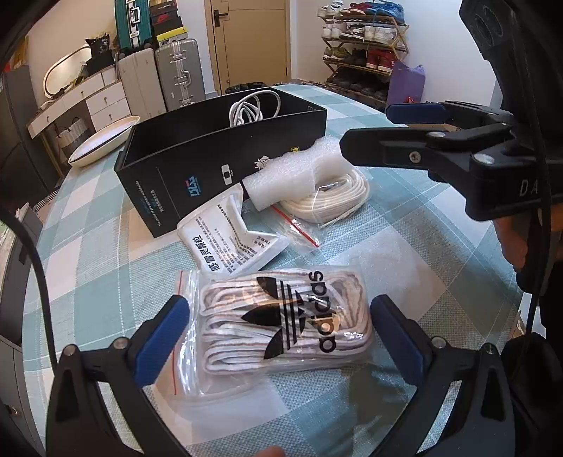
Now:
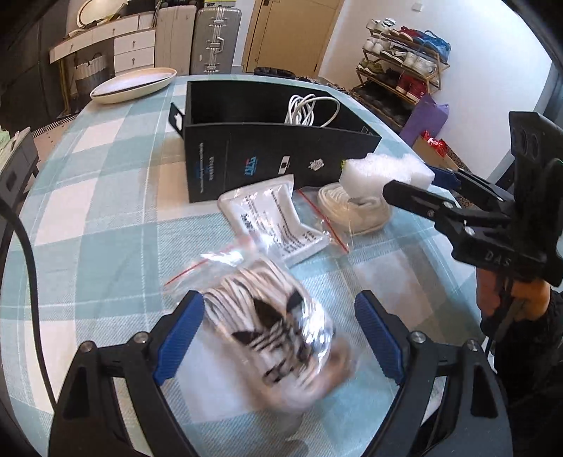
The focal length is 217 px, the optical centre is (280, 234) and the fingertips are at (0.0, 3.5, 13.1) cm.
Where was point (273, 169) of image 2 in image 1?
[219, 182]
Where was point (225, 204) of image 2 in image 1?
[180, 231]
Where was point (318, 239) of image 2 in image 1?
[272, 242]
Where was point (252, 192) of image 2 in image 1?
[202, 212]
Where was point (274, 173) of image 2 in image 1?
[221, 186]
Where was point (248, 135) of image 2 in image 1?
[175, 159]
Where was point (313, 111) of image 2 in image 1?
[261, 111]
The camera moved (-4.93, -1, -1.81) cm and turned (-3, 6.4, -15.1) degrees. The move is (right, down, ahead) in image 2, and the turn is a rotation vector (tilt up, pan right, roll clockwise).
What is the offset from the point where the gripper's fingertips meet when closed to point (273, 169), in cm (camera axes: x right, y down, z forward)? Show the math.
In image 1: (219, 182)
Lens distortion: small
With the camera's turn undone = (219, 182) rotated by (3, -6.4, 15.1) degrees = (209, 150)
Shift in x = 209 - 273 = -64 px
Pixels from centre = 209 - 280 = -71 px
Depth = (focal length * move right - pixels from centre * move ahead) / shift = (217 * (-4.93) - (-71) * (-1.81)) / (-64) = (-1069.81 - 128.51) / (-64) = -1198.32 / (-64) = 18.7 cm
Right of the camera ≈ -0.6 cm
Down from the camera ≈ -5.8 cm
From the fingertips = (right, down, depth) - fingertips = (-0.6, -5.8, 18.7) - (0.0, 3.5, 13.1) = (-0.6, -9.3, 5.6) cm
Would closing now pinch that exact spot? no
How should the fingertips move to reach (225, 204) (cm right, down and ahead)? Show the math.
In image 1: (180, 231)
Lens distortion: small
With the camera's turn undone = (180, 231) rotated by (3, -6.4, 15.1) degrees = (155, 188)
Shift in x = 155 - 225 = -70 px
Pixels from centre = 155 - 280 = -125 px
Depth = (focal length * move right - pixels from centre * move ahead) / shift = (217 * (-4.93) - (-125) * (-1.81)) / (-70) = (-1069.81 - 226.25) / (-70) = -1296.06 / (-70) = 18.5 cm
Right of the camera ≈ -4.9 cm
Down from the camera ≈ -2.6 cm
From the fingertips = (right, down, depth) - fingertips = (-4.9, -2.6, 18.5) - (0.0, 3.5, 13.1) = (-4.9, -6.1, 5.4) cm
Would closing now pinch that exact spot? no
